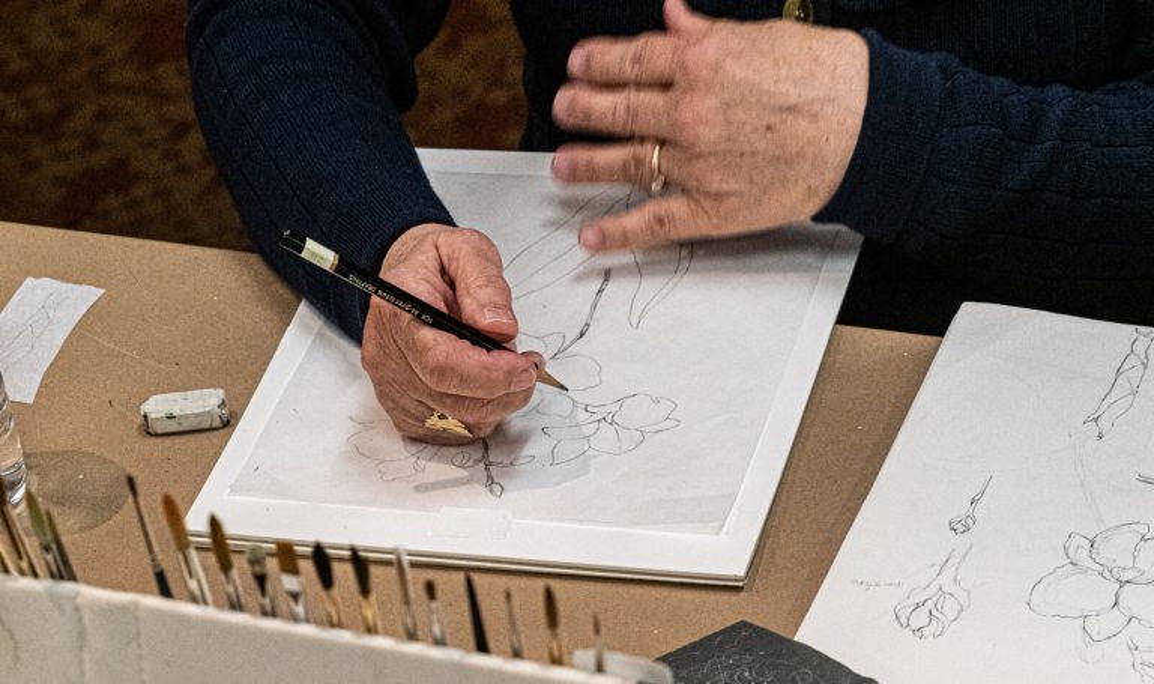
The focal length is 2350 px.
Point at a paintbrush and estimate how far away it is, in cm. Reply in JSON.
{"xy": [149, 543], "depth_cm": 93.9}
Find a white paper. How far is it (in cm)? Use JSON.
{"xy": [582, 442], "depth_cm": 119.3}
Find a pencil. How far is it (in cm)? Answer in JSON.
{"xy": [395, 296], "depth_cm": 118.3}
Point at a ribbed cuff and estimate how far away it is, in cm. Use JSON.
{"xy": [888, 143], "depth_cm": 127.0}
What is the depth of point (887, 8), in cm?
138.6
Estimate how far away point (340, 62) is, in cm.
141.3
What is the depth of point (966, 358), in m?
1.198
